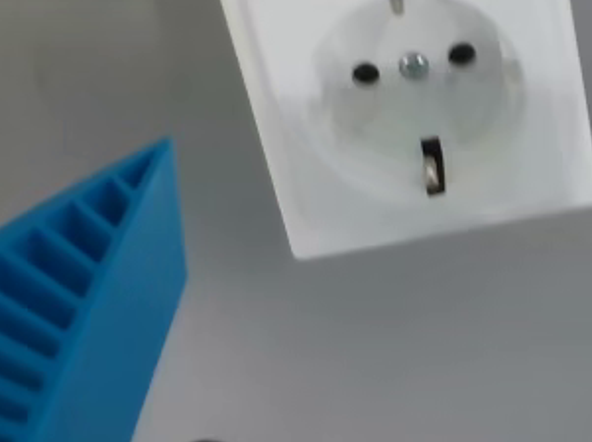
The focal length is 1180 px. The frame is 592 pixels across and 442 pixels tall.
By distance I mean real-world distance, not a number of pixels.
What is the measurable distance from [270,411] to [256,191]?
62 millimetres

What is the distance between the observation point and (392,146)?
231 mm

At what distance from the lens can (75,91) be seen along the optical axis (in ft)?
0.89

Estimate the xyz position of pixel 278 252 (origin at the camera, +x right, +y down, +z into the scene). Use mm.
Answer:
(-4, 8, 287)

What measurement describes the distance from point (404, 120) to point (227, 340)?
0.09 metres

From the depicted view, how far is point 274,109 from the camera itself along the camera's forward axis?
0.716ft

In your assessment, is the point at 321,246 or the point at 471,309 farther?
the point at 471,309

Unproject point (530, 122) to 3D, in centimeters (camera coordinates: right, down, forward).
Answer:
(4.3, -1.8, 21.4)

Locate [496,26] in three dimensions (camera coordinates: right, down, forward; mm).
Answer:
(35, -34, 207)

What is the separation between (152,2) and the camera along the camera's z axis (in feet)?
0.86

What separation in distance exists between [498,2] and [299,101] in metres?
0.04

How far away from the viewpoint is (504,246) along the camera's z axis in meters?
0.28

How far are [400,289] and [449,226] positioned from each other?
0.207 feet

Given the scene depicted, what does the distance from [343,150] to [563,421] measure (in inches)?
4.62

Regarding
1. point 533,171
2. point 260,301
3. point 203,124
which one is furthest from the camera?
point 260,301

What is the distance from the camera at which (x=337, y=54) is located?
0.22 m

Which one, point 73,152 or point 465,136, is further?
point 73,152

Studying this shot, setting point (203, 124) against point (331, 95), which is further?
point (203, 124)

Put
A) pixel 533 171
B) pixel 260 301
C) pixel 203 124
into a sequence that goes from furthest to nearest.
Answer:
pixel 260 301 > pixel 203 124 > pixel 533 171

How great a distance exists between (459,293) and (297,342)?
42mm

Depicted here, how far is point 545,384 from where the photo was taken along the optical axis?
29.7cm

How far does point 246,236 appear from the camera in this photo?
11.23 inches

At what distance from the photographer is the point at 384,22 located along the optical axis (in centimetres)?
22.4
